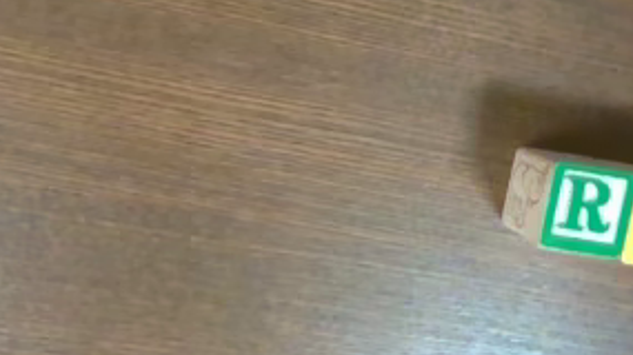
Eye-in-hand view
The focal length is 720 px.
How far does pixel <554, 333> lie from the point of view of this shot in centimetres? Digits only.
29.5
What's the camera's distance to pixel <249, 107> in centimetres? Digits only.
25.7
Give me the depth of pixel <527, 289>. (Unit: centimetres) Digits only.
28.9
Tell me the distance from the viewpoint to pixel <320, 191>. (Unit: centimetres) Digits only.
26.8
